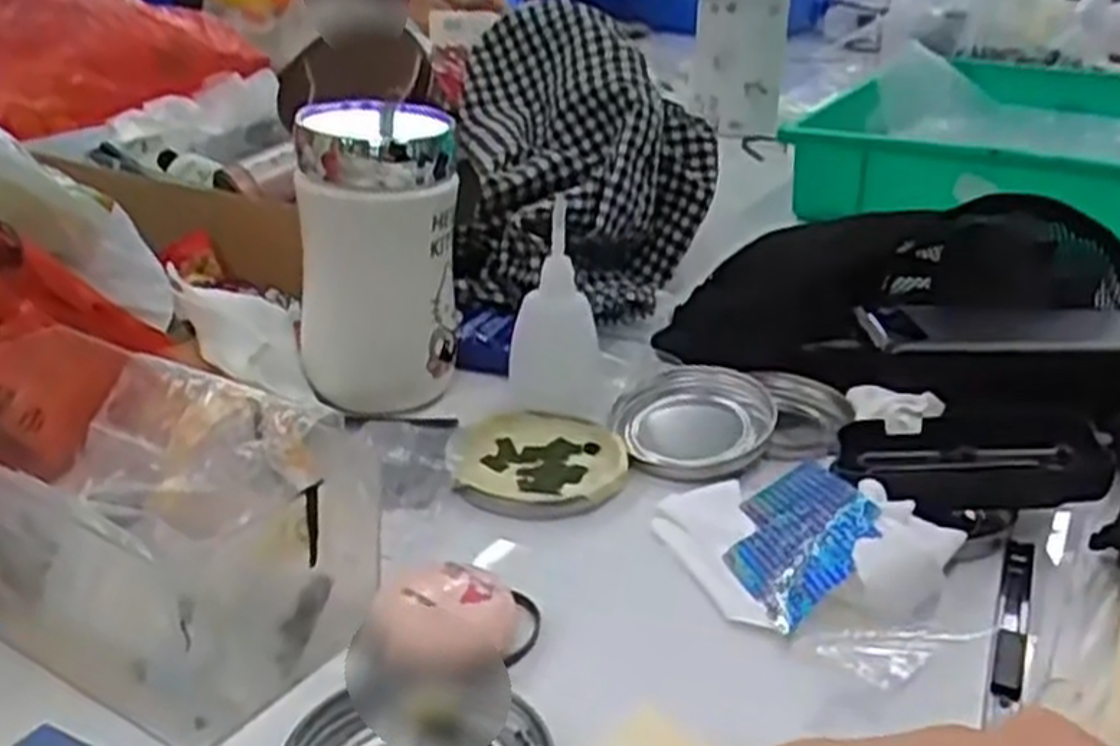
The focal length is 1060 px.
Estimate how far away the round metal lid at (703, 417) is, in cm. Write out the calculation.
Opposite edges: (611, 423), (776, 423)
Physical size: about 7.9 cm
Size in the image = 776 - 611 = 165 px
Distance = focal length * physical size / size in the image = 1060 * 7.9 / 165 = 50.8 cm
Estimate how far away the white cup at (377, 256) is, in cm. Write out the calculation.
Opposite edges: (375, 100), (383, 416)
Physical size: about 15.5 cm
Size in the image = sqrt((383 - 375)^2 + (416 - 100)^2) = 316 px
Distance = focal length * physical size / size in the image = 1060 * 15.5 / 316 = 52.0 cm
